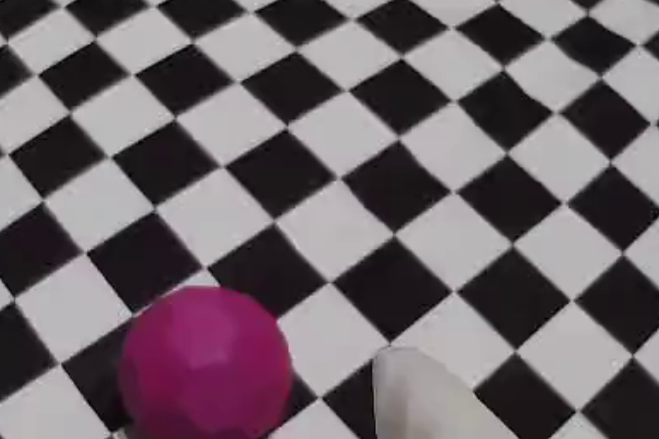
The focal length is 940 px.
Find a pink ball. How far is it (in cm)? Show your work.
Location: (207, 378)
Opposite edges: (122, 404), (289, 355)
Apparent size = √((289 − 122)² + (404 − 355)²) = 174 px
Physical size ≈ 3.3 cm
Depth = focal length × physical size ÷ apparent size = 940 × 3.3 ÷ 174 = 17.8 cm
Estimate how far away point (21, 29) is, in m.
0.261
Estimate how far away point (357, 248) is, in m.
0.217
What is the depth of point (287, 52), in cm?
25.3
